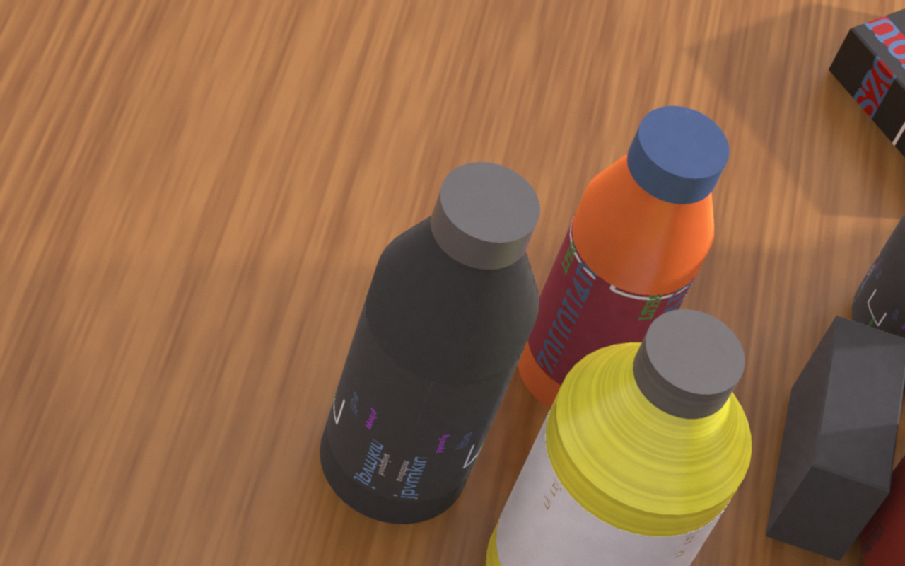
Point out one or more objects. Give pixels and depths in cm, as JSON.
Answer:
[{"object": "bottle", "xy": [633, 453], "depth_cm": 62.3}]

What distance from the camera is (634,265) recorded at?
0.687 metres

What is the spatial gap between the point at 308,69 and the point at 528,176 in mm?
95

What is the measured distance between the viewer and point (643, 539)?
2.096 feet

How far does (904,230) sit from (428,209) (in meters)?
0.175

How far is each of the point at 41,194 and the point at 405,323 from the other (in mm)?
189

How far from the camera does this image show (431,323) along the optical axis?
632mm

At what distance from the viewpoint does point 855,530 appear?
0.727 meters

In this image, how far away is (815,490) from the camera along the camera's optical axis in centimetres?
71.6

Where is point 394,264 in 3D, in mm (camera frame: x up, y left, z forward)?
(5, 18, 641)

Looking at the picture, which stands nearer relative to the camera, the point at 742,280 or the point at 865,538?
the point at 865,538

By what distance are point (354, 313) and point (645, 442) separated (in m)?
0.172

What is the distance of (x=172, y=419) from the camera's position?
2.355 feet

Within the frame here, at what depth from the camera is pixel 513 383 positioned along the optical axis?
2.489 ft

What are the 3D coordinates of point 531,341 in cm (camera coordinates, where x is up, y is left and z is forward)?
(-2.1, -2.8, 74.9)

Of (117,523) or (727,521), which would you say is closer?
(117,523)

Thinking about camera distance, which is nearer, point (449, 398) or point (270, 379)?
point (449, 398)

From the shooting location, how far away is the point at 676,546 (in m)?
0.646
